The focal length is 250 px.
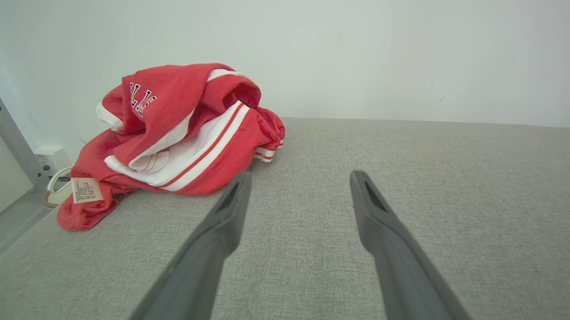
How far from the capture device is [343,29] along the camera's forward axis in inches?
21.24

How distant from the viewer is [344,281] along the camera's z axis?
183 millimetres

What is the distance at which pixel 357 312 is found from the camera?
165mm

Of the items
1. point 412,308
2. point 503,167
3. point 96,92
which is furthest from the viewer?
point 96,92

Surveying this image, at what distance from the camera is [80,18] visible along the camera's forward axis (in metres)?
0.60

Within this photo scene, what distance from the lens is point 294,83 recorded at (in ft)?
1.98

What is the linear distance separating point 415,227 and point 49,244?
34.8cm

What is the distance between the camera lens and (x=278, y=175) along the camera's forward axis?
0.29m

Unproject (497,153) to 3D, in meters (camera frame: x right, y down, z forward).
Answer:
(0.282, -0.009, 0.311)

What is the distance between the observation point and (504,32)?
1.626ft

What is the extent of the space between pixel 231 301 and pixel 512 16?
71.8cm

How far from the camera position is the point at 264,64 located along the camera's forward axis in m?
0.59

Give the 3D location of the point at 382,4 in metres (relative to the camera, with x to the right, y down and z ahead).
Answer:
(0.200, -0.323, 0.510)

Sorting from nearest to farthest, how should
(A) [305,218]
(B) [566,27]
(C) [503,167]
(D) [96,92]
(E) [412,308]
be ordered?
1. (E) [412,308]
2. (A) [305,218]
3. (C) [503,167]
4. (B) [566,27]
5. (D) [96,92]

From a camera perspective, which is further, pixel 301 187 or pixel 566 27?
pixel 566 27

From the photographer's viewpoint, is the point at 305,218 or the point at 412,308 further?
the point at 305,218

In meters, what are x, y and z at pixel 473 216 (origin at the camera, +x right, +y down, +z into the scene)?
(0.178, 0.053, 0.220)

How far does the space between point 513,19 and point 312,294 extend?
67.6 cm

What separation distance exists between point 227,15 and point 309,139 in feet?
1.25

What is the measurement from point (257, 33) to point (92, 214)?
1.573ft

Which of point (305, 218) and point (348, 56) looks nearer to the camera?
point (305, 218)

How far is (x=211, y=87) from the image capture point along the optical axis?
0.922 feet

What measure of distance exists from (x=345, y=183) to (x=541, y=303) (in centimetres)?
18.2
